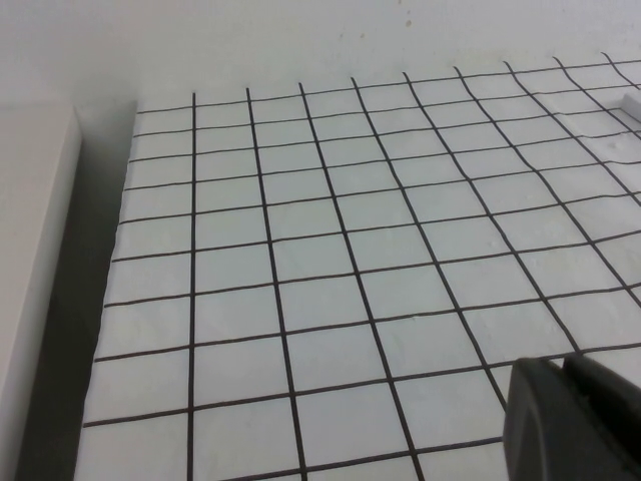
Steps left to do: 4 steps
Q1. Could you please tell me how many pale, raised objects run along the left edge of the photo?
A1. Just one

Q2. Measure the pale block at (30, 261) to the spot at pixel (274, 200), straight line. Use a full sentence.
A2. The pale block at (30, 261) and the spot at pixel (274, 200) are 16.5 centimetres apart.

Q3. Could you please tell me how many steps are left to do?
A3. 4 steps

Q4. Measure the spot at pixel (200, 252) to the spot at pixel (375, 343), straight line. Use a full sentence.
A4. Measured point to point, the spot at pixel (200, 252) and the spot at pixel (375, 343) are 13.4 centimetres apart.

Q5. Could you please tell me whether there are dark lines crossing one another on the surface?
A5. Yes, there are

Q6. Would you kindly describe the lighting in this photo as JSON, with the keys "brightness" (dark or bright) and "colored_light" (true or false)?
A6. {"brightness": "bright", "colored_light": false}

